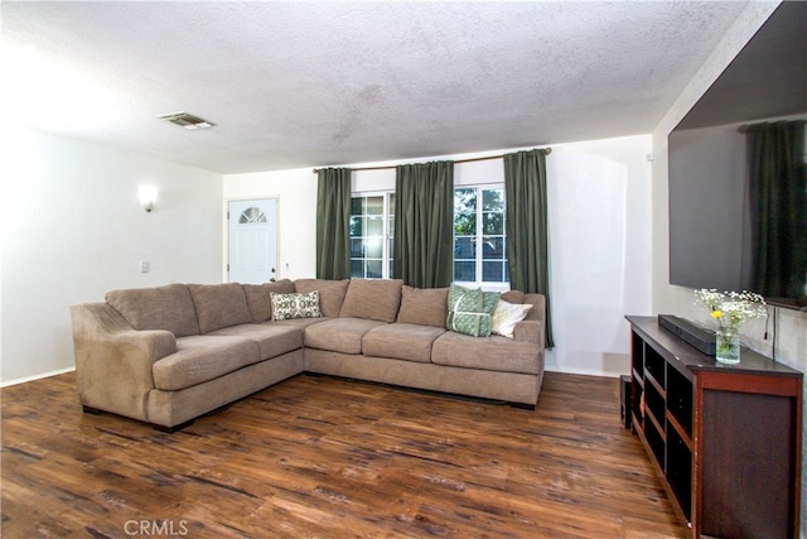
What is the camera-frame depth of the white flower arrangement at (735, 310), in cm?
158.7
